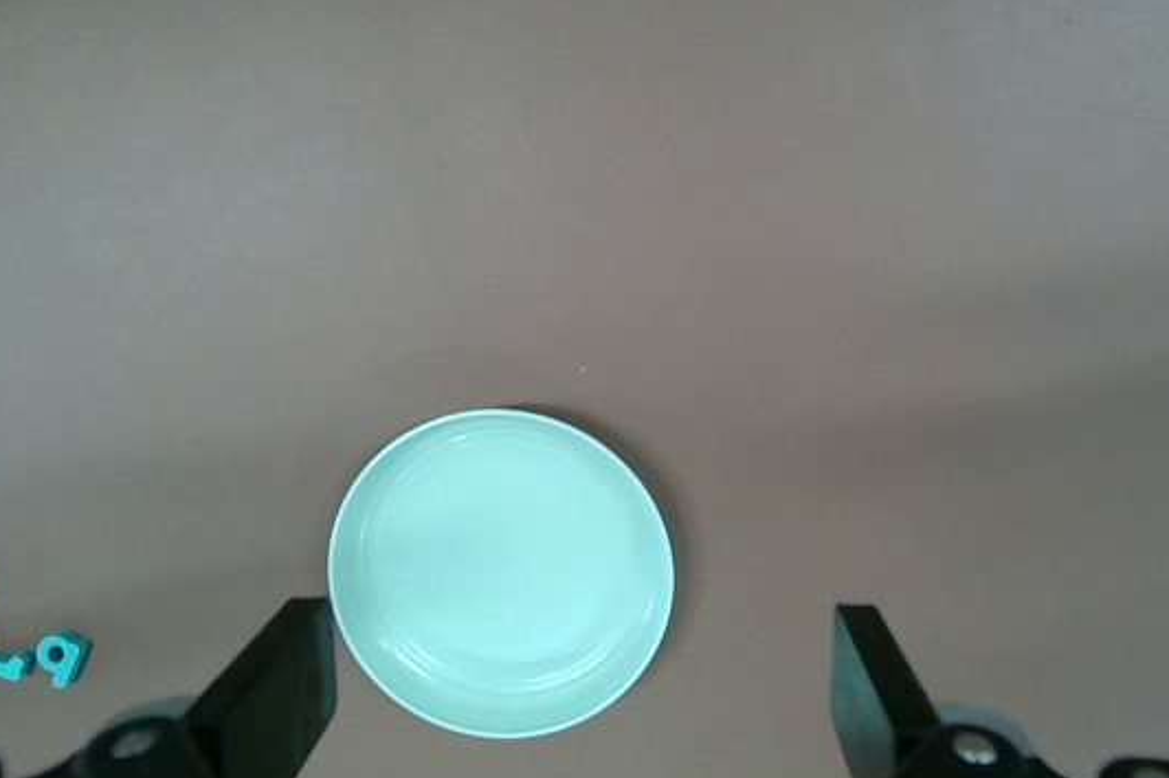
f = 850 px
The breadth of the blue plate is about 0.198 m.
